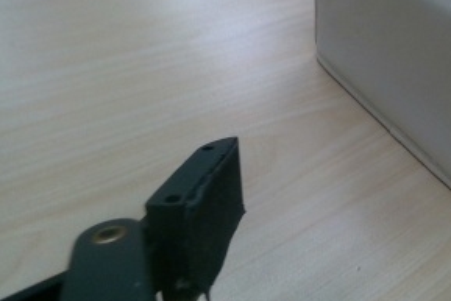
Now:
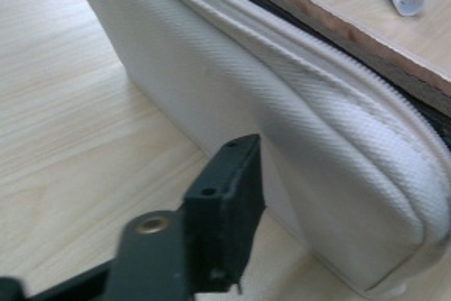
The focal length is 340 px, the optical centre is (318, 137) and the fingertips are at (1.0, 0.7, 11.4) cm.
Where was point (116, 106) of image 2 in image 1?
[314, 86]
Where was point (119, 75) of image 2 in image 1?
[310, 63]
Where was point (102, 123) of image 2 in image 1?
[305, 98]
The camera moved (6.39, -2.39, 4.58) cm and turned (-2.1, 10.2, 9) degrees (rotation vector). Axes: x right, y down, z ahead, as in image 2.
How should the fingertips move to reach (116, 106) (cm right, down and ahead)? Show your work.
In image 1: (314, 86)
Lens distortion: small
With the camera's turn undone = (314, 86) rotated by (2.1, -10.2, -9) degrees = (243, 78)
Disparity in x = 243 - 116 = 127 px
Pixels from centre = 243 - 318 = -75 px
Depth = (focal length * move right - pixels from centre * move ahead) / disparity = (340 * 6.39 - (-75) * 4.58) / 127 = (2172.6 - (-343.5)) / 127 = 2516.1 / 127 = 19.8 cm
Right of the camera = (x - centre x) * depth / focal length = (116 - 318) * 19.8 / 340 = -11.8 cm
Down from the camera = (y - centre y) * depth / focal length = (106 - 137) * 19.8 / 340 = -1.8 cm
Offset = (right, down, depth) - fingertips = (-11.8, -1.8, 19.8) - (1.0, 0.7, 11.4) = (-12.8, -2.5, 8.4) cm
Between the fingers? no
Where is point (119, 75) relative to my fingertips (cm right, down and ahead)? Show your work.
In image 1: (310, 63)
Lens distortion: small
With the camera's turn undone = (310, 63) rotated by (2.1, -10.2, -9) degrees = (235, 55)
Disparity in x = 235 - 119 = 116 px
Pixels from centre = 235 - 318 = -83 px
Depth = (focal length * move right - pixels from centre * move ahead) / disparity = (340 * 6.39 - (-83) * 4.58) / 116 = (2172.6 - (-380.14)) / 116 = 2552.74 / 116 = 22.0 cm
Right of the camera: about -13.0 cm
Down from the camera: about -4.1 cm
Offset = (right, down, depth) - fingertips = (-13.0, -4.1, 22.0) - (1.0, 0.7, 11.4) = (-14.0, -4.8, 10.6) cm
Between the fingers? no
